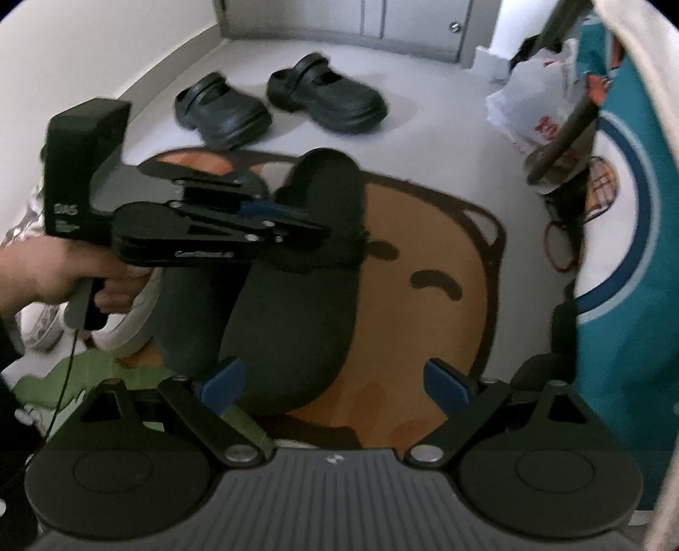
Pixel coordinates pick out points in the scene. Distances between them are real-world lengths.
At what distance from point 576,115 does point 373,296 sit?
0.407 meters

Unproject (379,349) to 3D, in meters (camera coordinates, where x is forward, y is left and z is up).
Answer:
(0.347, -0.042, -0.067)

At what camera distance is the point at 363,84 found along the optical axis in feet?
1.474

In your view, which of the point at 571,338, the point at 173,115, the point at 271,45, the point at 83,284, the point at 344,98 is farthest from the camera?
the point at 271,45

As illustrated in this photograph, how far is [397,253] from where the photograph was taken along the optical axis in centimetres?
39.7

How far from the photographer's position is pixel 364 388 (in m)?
0.330

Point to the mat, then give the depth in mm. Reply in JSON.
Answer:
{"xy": [424, 339], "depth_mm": 353}

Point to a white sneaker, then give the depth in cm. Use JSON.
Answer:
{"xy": [131, 326], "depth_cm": 31.3}

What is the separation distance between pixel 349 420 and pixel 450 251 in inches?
9.78

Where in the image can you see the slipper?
[306,305]

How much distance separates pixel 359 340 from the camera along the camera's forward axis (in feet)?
1.151

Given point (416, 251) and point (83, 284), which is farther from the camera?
point (416, 251)

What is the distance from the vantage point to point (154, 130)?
0.518 m

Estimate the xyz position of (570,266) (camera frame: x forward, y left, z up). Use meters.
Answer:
(0.401, -0.358, 0.035)

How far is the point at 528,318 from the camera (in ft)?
1.200

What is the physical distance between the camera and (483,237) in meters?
0.413

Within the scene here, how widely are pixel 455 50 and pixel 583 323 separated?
0.780 metres

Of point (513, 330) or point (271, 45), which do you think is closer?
point (513, 330)

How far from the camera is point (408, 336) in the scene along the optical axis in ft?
1.159

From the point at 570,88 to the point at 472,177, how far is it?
0.827ft
